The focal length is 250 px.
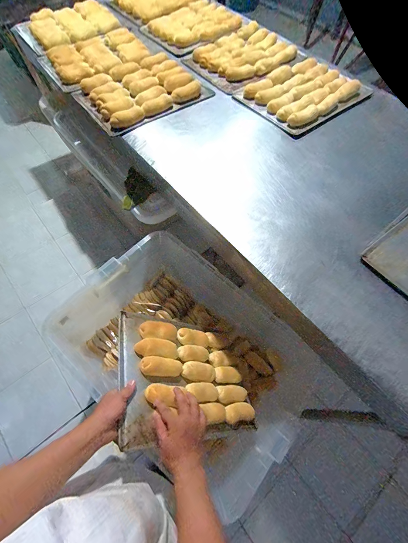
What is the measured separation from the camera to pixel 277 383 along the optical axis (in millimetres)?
830

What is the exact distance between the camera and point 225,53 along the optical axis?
104.0 cm

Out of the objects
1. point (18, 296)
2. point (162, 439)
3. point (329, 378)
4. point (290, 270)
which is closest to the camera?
point (162, 439)

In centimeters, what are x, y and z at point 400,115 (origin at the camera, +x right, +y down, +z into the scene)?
(71.4, -57.0, 89.2)

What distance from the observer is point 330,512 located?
0.536m

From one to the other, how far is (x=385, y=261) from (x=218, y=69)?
3.260 ft

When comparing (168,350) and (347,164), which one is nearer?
(168,350)

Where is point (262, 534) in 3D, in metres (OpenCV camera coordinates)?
(0.138, 0.619, 0.577)

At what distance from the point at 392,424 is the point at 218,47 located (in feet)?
4.805

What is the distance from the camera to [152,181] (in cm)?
94.2

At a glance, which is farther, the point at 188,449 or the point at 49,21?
the point at 49,21

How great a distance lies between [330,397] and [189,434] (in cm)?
45.9

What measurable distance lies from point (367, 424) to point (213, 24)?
1.738 metres

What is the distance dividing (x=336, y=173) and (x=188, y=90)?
62.9 cm

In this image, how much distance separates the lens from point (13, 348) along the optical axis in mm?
1197

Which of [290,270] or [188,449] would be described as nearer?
[188,449]

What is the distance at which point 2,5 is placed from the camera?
1.655 metres

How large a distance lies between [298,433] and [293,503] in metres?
0.155

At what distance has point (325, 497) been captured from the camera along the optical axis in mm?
561

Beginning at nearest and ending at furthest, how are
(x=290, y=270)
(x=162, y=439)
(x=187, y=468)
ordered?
1. (x=187, y=468)
2. (x=162, y=439)
3. (x=290, y=270)

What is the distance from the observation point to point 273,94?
917mm

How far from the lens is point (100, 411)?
492 mm

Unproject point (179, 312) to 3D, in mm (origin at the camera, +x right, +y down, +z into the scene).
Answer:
(-107, 176, 1062)
